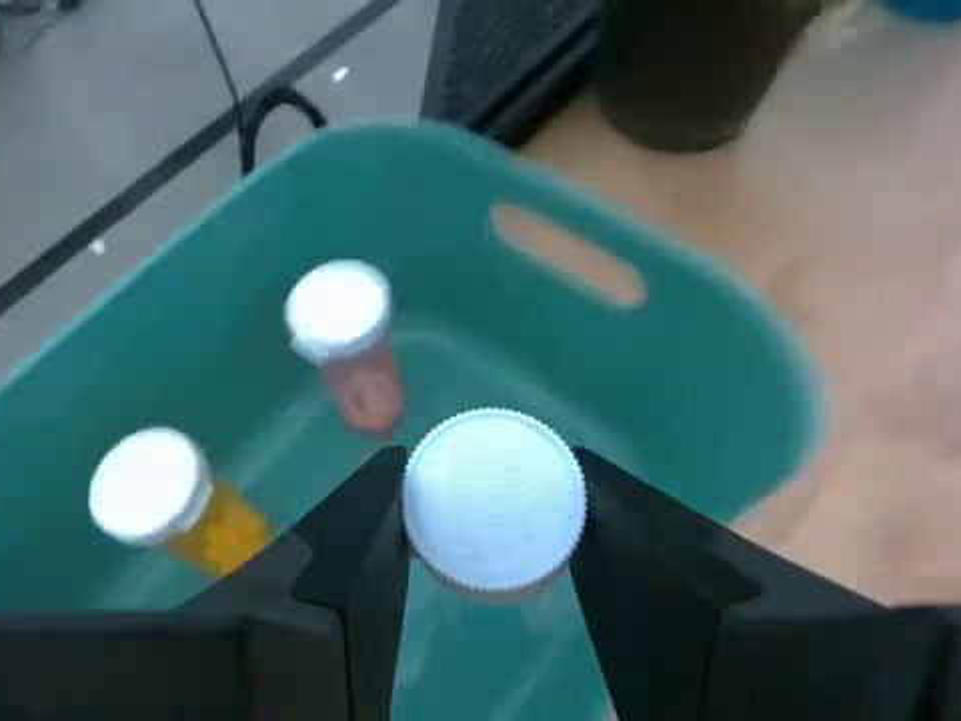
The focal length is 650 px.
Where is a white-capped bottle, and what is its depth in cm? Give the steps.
Position in the image: (493, 499)
Endpoints: (493, 409), (493, 597)
Apparent size = 597 - 409 = 188 px
True size ≈ 2.5 cm
Distance from the camera = focal length · true size / apparent size = 650 · 2.5 / 188 = 8.6 cm
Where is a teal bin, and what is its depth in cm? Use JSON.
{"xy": [663, 361], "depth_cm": 16.7}
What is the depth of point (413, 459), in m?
0.09
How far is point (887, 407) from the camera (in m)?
0.20
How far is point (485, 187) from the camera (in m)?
0.17
